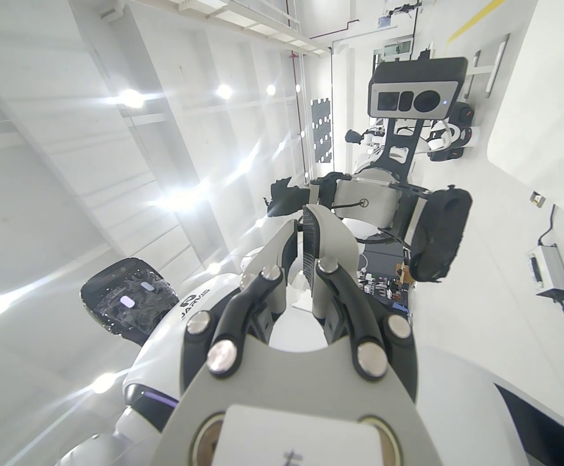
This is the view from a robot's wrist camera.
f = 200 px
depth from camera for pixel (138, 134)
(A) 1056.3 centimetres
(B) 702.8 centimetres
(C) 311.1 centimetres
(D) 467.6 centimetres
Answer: C
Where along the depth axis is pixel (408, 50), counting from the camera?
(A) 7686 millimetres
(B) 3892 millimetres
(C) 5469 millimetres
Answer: C
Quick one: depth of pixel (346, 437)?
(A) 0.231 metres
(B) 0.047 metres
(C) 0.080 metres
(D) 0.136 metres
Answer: B
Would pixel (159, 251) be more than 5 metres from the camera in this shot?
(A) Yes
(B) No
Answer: B
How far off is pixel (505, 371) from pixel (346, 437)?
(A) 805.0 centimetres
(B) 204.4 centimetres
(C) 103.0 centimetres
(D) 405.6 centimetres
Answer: B
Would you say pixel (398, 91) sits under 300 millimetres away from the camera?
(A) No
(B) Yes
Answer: B
